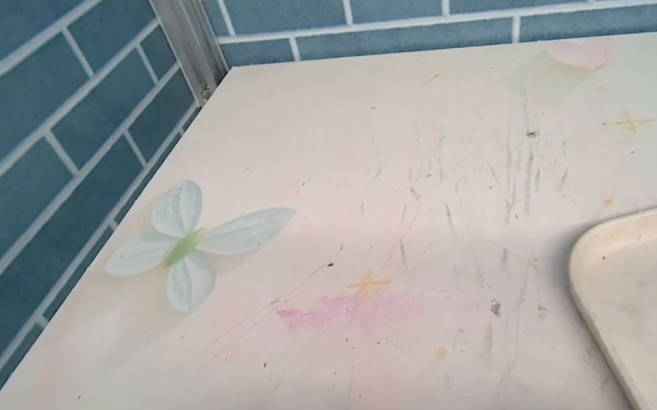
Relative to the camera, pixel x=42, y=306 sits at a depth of 35.0 cm.
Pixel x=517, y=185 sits 26.1 cm from the camera.
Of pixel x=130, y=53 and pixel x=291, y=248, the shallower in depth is pixel x=291, y=248.
